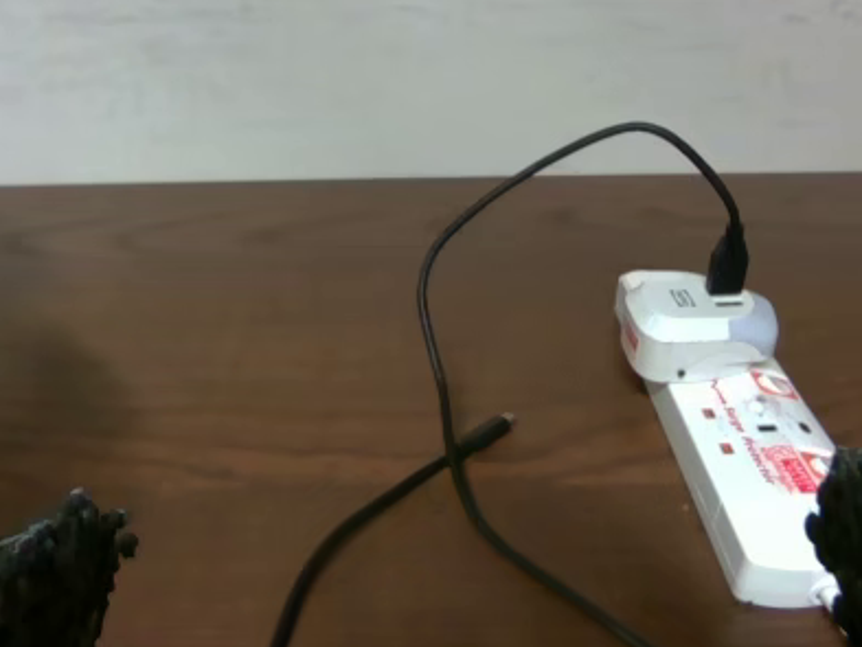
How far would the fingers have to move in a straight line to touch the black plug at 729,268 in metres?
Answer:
That's about 0.283 m.
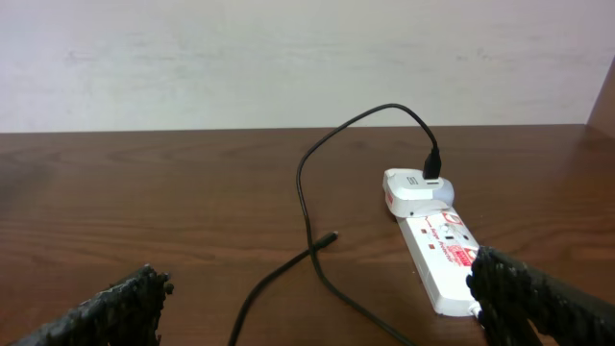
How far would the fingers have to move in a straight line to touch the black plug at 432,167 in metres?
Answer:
That's about 0.284 m.
